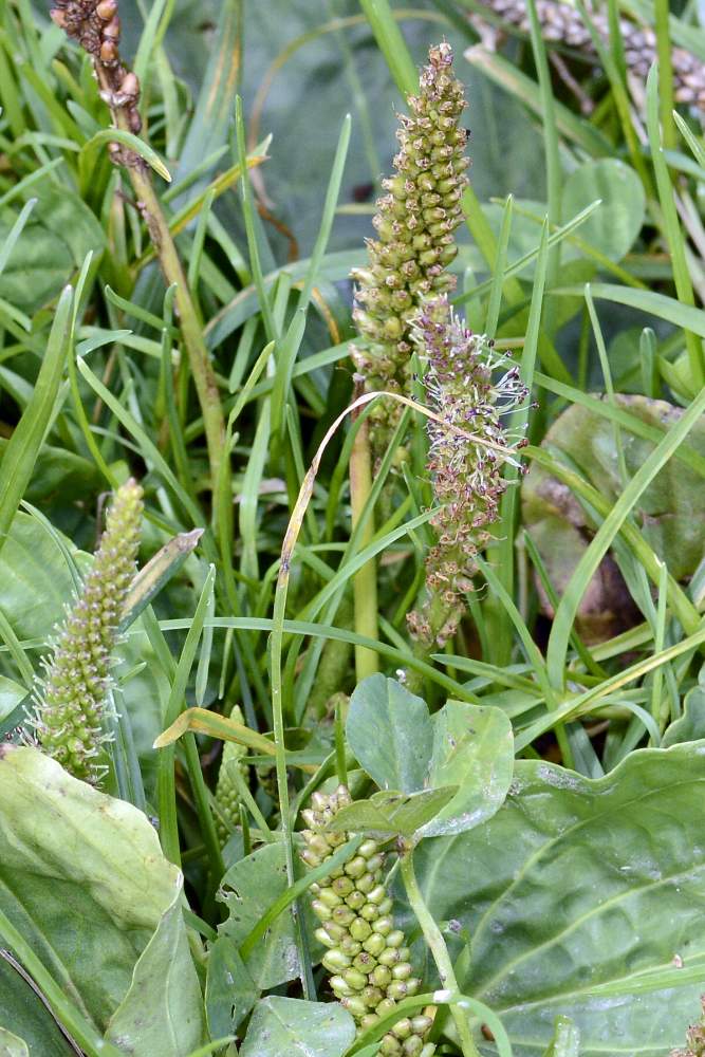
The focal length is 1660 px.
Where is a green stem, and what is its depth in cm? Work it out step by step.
Position in the image: (365, 537)
Endpoints: (360, 425), (367, 674)
Span in the image = √((367 − 360)² + (674 − 425)²) = 249 px
Actual span ≈ 2.5 cm
Depth = focal length × actual span / span in the image = 1660 × 2.5 / 249 = 16.7 cm
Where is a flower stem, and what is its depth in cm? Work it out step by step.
Position in the image: (181, 295)
Endpoints: (98, 60), (216, 504)
Span in the image = √((216 − 98)² + (504 − 60)²) = 459 px
Actual span ≈ 4.9 cm
Depth = focal length × actual span / span in the image = 1660 × 4.9 / 459 = 17.7 cm
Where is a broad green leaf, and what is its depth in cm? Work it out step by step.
Position in the image: (426, 760)
Endpoints: (348, 743), (508, 781)
Span in the image = √((508 − 348)² + (781 − 743)²) = 164 px
Actual span ≈ 1.4 cm
Depth = focal length × actual span / span in the image = 1660 × 1.4 / 164 = 14.2 cm
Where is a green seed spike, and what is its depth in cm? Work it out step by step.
Position in the image: (411, 229)
Endpoints: (376, 439), (449, 45)
Span in the image = √((449 − 376)² + (439 − 45)²) = 401 px
Actual span ≈ 3.5 cm
Depth = focal length × actual span / span in the image = 1660 × 3.5 / 401 = 14.5 cm
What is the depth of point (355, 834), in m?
0.138
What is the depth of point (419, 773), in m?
0.145
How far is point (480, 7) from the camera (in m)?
0.231
